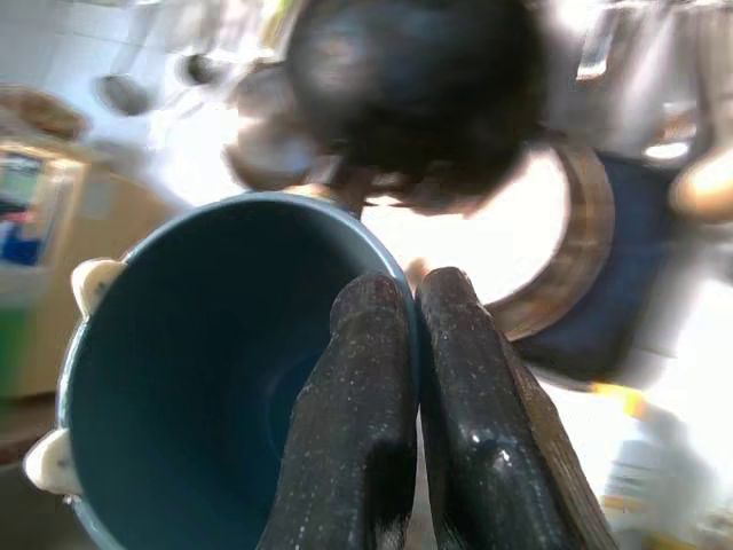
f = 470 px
1. Please tell me the depth of point (449,383) as seen from the camera. Use cm. Answer in JSON.
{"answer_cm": 5.5}
2. Along the viewing direction, how far away is point (333,185)? Use cm. Answer in JSON.
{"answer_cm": 45.7}
3. Point (646,101) is how far from the camera? Use cm. Answer in JSON.
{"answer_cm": 48.4}
4. Distance from camera to point (415,189): does it exceed 100 cm? Answer in JSON.
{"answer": false}
5. Estimate how far from the lens point (396,368) is. Use cm. Answer in JSON.
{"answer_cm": 5.5}
6. Need depth of point (80,47) from the camera. Use cm. Answer in JSON.
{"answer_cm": 73.4}
7. depth from camera for point (64,416)
Use cm. Answer in JSON.
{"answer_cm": 9.0}
8. Checking: how far is point (646,101) from point (396,368)? Use cm. Answer in JSON.
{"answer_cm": 55.1}
